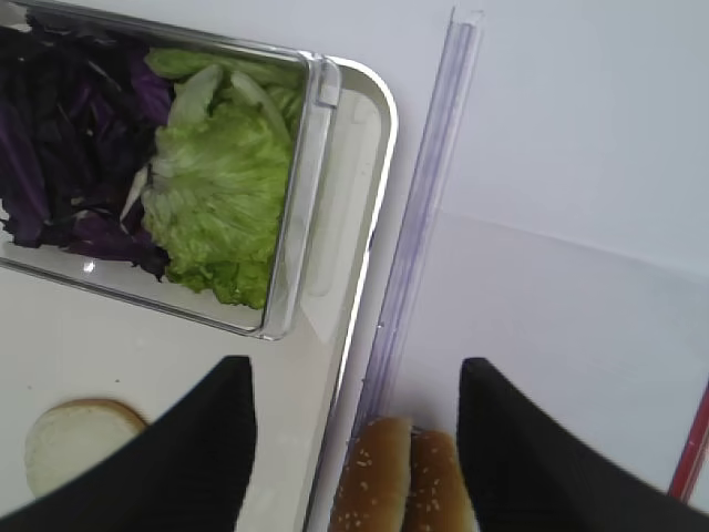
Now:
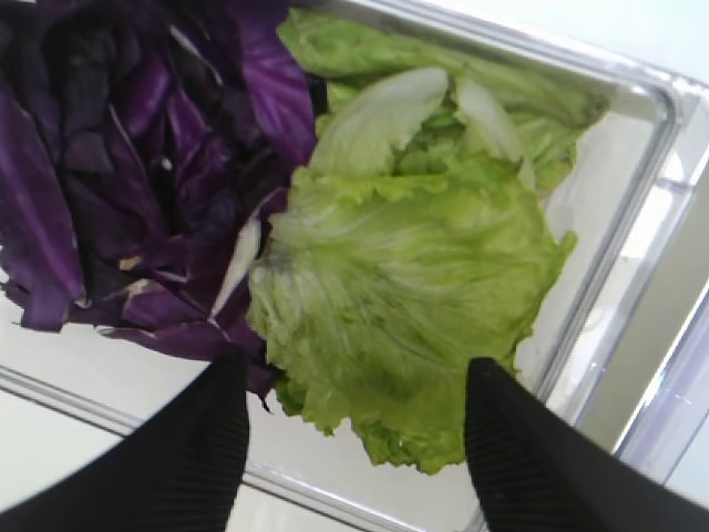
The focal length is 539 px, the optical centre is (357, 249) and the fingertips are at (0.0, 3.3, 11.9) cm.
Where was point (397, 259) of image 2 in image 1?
[218, 173]
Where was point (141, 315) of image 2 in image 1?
[83, 232]
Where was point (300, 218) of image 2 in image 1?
[167, 158]
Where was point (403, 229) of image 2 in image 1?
[222, 157]
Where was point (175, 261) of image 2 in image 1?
[102, 200]
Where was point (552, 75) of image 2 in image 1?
[276, 63]
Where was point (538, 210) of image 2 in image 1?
[282, 132]
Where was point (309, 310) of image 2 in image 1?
[175, 211]
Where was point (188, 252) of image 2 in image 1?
[108, 189]
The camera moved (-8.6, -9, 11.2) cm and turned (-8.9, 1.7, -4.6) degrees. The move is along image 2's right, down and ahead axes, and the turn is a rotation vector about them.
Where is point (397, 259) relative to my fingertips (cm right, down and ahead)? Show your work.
Same point in image 1: (218, 173)
Lens distortion: small
With the camera's turn undone = (218, 173) rotated by (8.9, -1.7, 4.6) degrees = (206, 72)
Parallax in x = 206 − 397 = -191 px
Pixels from centre = 206 − 357 = -151 px
Depth = (focal length × move right − pixels from centre × move ahead) ÷ parallax = (539 × (-8.6) − (-151) × 11.2) ÷ (-191) = (-4635.4 − (-1691.2)) ÷ (-191) = -2944.2 ÷ (-191) = 15.4 cm
Right of the camera = (x − centre x) × depth ÷ focal length = (397 − 357) × 15.4 ÷ 539 = 1.1 cm
Down from the camera = (y − centre y) × depth ÷ focal length = (259 − 249) × 15.4 ÷ 539 = 0.3 cm
Offset = (right, down, depth) − fingertips = (1.1, 0.3, 15.4) − (0.0, 3.3, 11.9) = (1.1, -3.0, 3.5) cm
Between the fingers? no
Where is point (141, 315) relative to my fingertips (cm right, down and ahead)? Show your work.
Same point in image 1: (83, 232)
Lens distortion: small
With the camera's turn undone = (83, 232) rotated by (8.9, -1.7, 4.6) degrees = (62, 123)
Parallax in y = 123 − 315 = -192 px
Pixels from centre = 123 − 249 = -126 px
Depth = (focal length × move down − pixels from centre × move ahead) ÷ parallax = (539 × (-9) − (-126) × 11.2) ÷ (-192) = (-4851 − (-1411.2)) ÷ (-192) = -3439.8 ÷ (-192) = 17.9 cm
Right of the camera = (x − centre x) × depth ÷ focal length = (141 − 357) × 17.9 ÷ 539 = -7.2 cm
Down from the camera = (y − centre y) × depth ÷ focal length = (315 − 249) × 17.9 ÷ 539 = 2.2 cm
Offset = (right, down, depth) − fingertips = (-7.2, 2.2, 17.9) − (0.0, 3.3, 11.9) = (-7.2, -1.1, 6.0) cm
Between the fingers? no
